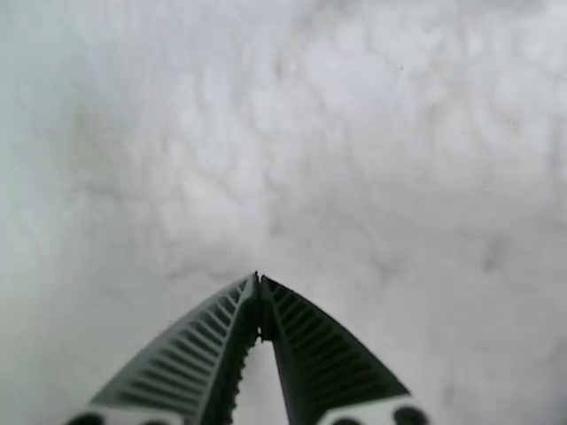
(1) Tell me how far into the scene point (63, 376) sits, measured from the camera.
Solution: 0.172 metres
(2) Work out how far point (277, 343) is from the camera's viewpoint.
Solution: 0.103 metres
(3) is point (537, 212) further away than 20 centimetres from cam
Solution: no
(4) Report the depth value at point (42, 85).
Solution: 0.175 metres
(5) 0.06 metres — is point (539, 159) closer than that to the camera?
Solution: no
